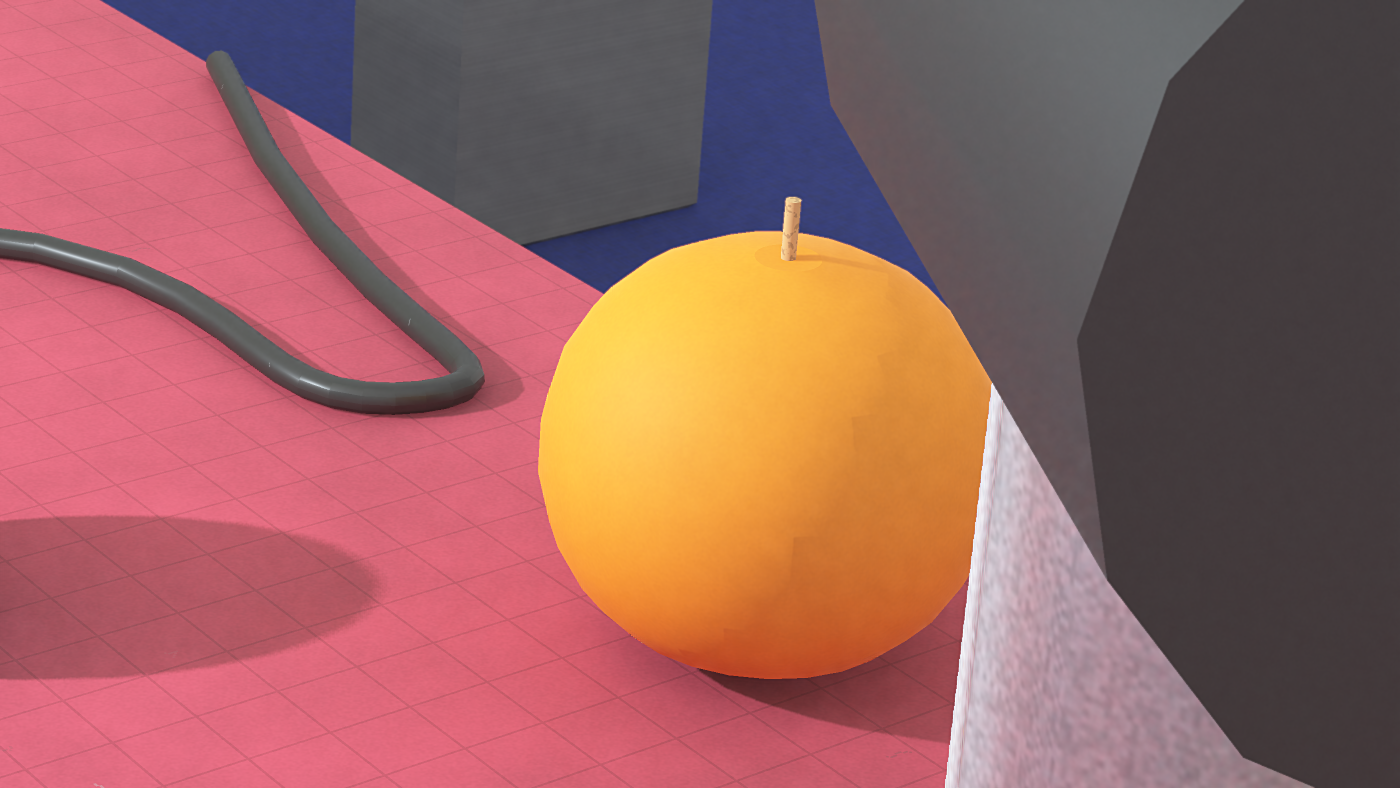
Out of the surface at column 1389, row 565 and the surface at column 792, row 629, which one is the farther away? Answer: surface at column 792, row 629
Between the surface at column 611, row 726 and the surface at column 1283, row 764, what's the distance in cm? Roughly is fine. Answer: 29
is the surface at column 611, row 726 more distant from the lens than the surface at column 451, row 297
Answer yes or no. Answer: No
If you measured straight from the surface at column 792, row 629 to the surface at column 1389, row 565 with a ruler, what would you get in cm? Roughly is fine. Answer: 28
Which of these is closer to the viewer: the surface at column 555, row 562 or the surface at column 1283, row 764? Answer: surface at column 1283, row 764
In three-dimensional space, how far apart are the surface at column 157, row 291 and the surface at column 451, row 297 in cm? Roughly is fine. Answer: 6
